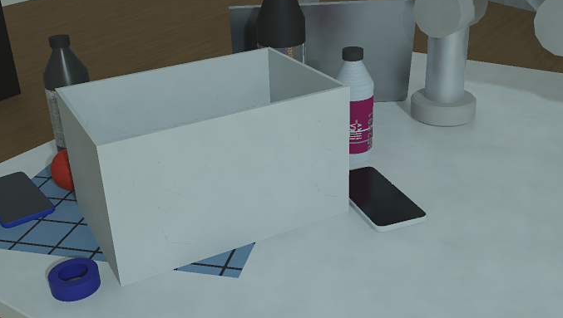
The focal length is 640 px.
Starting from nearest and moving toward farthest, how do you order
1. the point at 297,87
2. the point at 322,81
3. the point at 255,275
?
the point at 255,275, the point at 322,81, the point at 297,87

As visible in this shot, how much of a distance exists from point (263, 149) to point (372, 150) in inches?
12.02

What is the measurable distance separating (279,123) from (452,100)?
0.44 m

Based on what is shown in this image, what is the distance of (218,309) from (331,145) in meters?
0.24

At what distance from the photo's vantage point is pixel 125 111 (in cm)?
83.2

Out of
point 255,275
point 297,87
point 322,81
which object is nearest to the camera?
point 255,275

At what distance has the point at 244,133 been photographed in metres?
0.70

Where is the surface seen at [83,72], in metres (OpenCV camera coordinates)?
(-0.301, -0.131, 0.965)

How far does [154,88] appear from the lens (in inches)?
33.08

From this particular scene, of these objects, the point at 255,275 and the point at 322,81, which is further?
the point at 322,81

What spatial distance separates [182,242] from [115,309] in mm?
102

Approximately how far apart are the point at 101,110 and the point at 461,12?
0.55 m

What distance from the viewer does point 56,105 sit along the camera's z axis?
96.5 centimetres

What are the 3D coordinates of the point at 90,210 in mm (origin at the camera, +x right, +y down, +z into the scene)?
(-230, 62, 766)

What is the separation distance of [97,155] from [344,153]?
30.3 centimetres

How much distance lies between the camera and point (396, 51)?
1.10 metres

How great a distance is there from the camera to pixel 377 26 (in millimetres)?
1065

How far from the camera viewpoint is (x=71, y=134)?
2.457 ft

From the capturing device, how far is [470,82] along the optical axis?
123.8 centimetres

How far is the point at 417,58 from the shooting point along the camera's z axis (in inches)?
54.54

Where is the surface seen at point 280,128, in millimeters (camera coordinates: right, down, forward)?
(-1, -35, 724)

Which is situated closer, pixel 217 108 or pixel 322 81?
pixel 322 81
